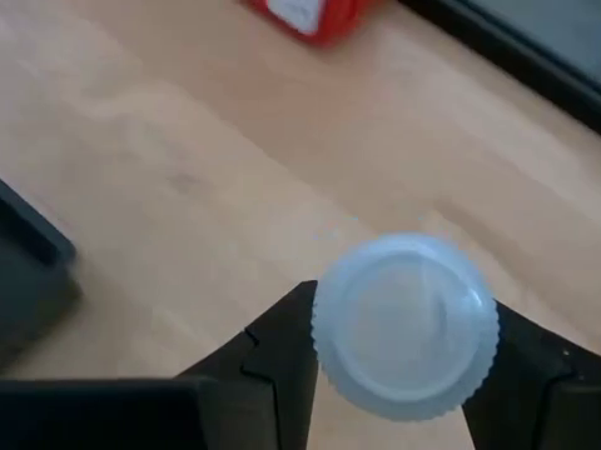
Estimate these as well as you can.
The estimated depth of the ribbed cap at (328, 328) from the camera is 7 centimeters.
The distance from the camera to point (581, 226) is 22 centimeters.
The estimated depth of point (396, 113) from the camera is 24 centimeters.
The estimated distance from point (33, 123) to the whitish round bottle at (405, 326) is 23 centimeters.
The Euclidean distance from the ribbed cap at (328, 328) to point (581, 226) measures 21 centimeters.
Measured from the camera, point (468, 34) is 26 centimeters away.
